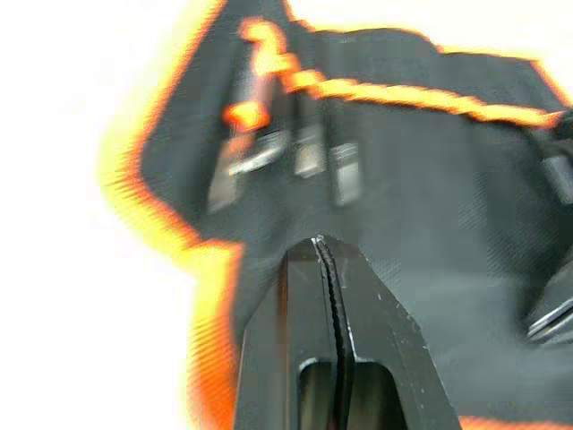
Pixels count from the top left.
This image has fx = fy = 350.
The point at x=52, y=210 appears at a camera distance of 11 cm.
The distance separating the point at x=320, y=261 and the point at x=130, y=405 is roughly 6 cm.
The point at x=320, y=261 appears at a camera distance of 8 cm.
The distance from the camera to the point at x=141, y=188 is 11 cm.
